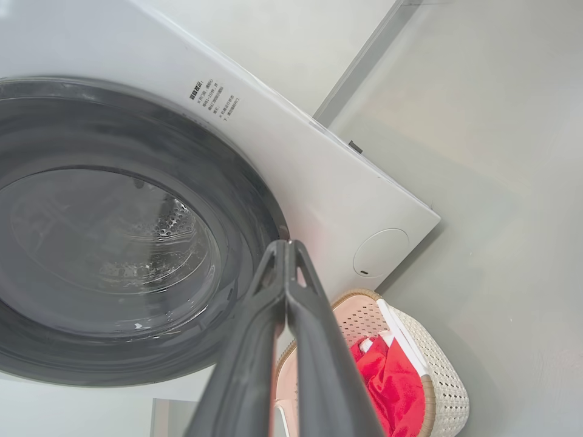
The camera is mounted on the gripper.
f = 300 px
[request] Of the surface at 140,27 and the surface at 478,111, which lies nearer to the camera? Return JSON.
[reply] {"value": "surface at 140,27"}
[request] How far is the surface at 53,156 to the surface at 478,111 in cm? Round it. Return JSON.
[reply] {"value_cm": 72}
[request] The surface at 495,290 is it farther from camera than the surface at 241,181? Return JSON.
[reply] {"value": true}
